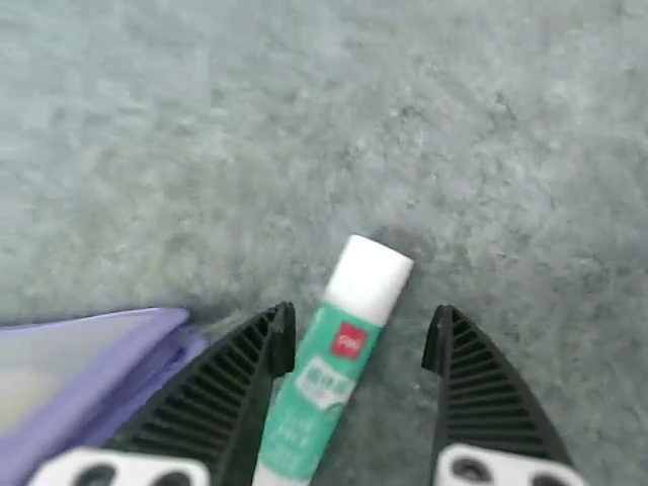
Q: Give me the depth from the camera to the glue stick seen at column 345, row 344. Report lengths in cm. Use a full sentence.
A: Along the camera's viewing axis, the glue stick seen at column 345, row 344 is 12.7 centimeters out.
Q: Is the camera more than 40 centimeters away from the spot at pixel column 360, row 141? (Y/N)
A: N
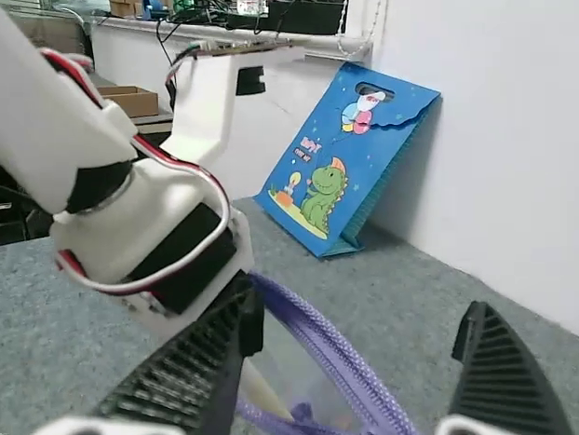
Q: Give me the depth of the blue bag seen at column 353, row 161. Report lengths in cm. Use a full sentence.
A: Along the camera's viewing axis, the blue bag seen at column 353, row 161 is 57.1 centimeters out.
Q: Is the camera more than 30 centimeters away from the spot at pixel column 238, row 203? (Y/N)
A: Y
